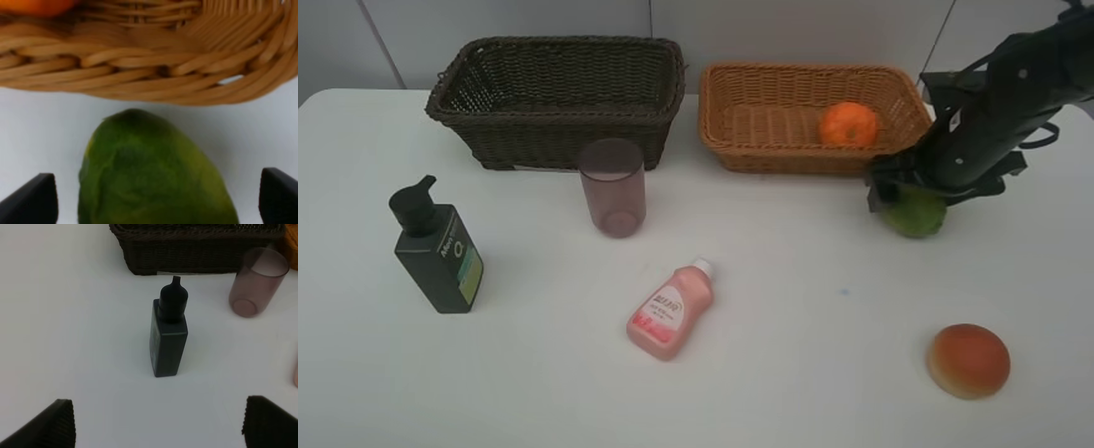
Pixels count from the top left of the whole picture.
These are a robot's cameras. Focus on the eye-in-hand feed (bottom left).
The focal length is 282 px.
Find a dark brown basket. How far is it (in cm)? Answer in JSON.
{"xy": [195, 252], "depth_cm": 49.7}
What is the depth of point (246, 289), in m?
0.45
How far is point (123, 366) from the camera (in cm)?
42.0
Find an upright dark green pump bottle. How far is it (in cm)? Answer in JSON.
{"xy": [168, 334], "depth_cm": 32.9}
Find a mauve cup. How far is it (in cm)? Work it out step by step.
Location: (257, 281)
Edges: (241, 316), (272, 249)
Size in pixels = sqrt((272 - 241)^2 + (316 - 249)^2) = 74 px
Actual size: about 11.6 cm
Distance = focal length * actual size / size in pixels = 282 * 11.6 / 74 = 44.2 cm
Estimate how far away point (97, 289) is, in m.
0.52
